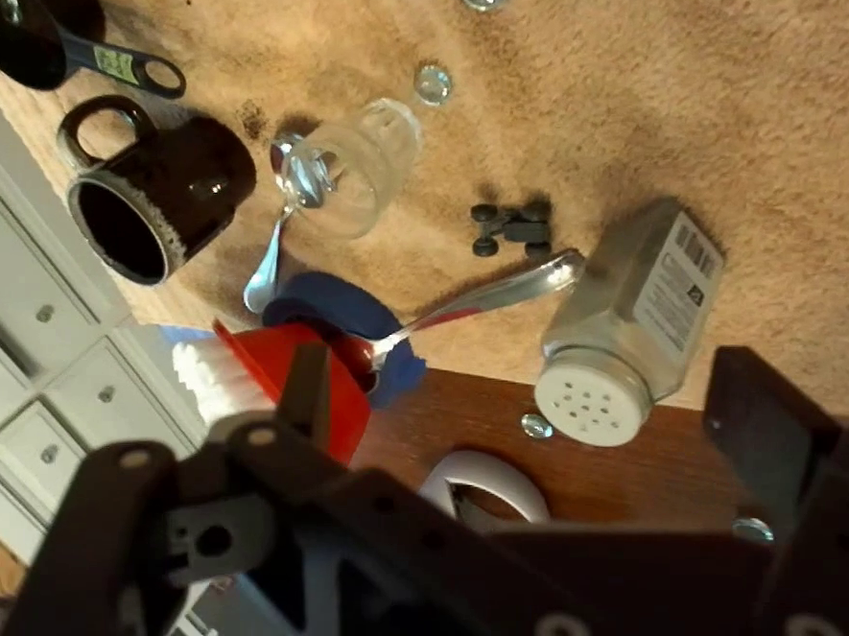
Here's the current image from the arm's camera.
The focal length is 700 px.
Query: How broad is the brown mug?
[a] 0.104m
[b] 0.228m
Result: [a] 0.104m
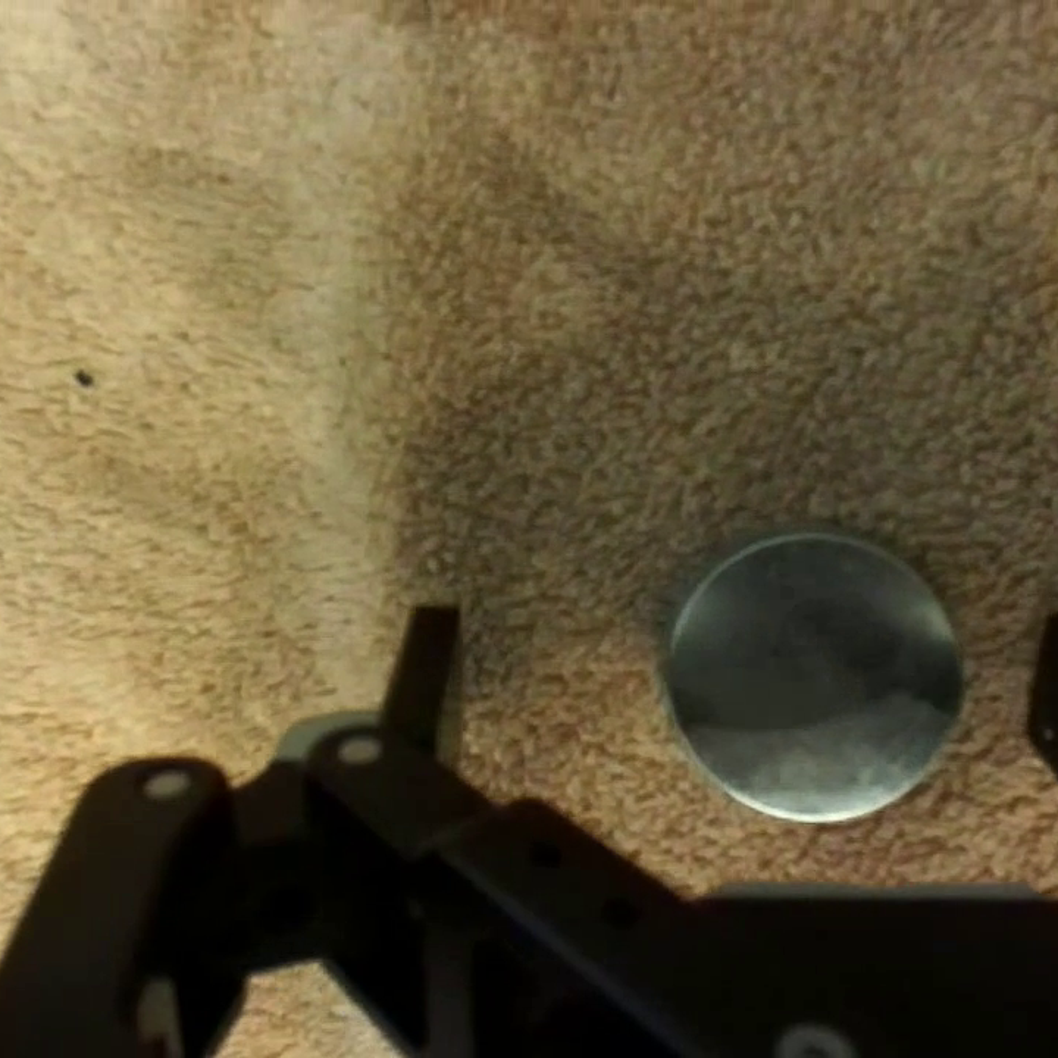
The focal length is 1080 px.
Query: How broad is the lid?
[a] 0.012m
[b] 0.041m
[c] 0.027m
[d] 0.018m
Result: [b] 0.041m
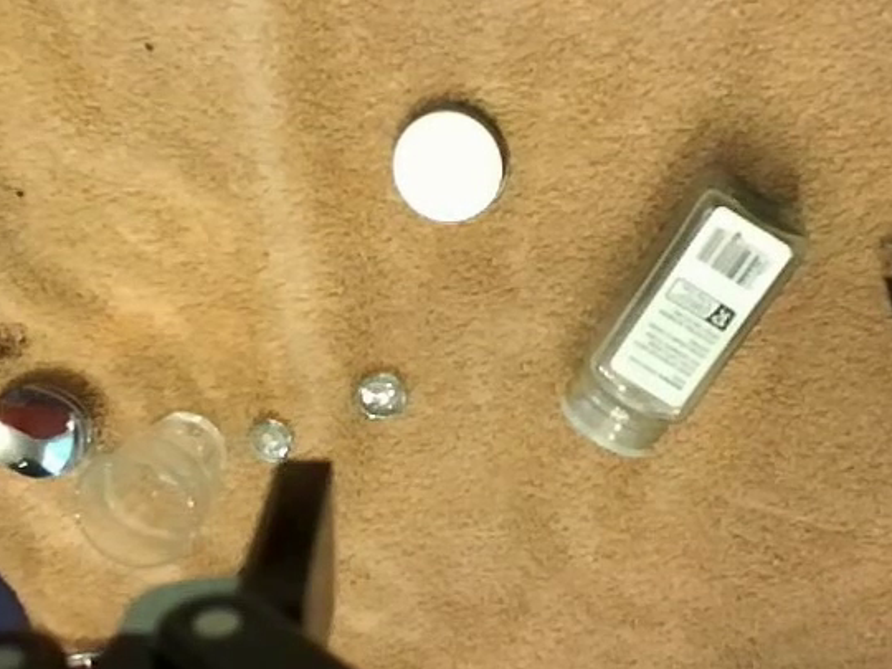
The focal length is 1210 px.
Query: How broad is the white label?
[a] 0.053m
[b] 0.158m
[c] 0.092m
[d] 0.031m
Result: [d] 0.031m
